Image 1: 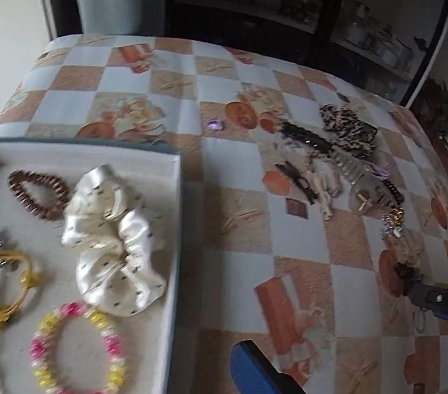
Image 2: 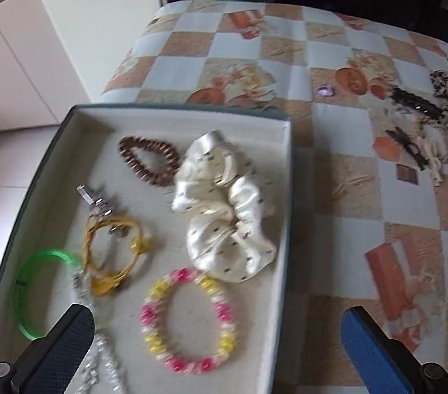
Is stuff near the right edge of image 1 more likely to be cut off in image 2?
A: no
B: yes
B: yes
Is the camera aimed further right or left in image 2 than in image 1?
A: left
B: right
A: left
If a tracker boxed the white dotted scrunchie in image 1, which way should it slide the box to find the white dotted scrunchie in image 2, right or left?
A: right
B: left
A: right
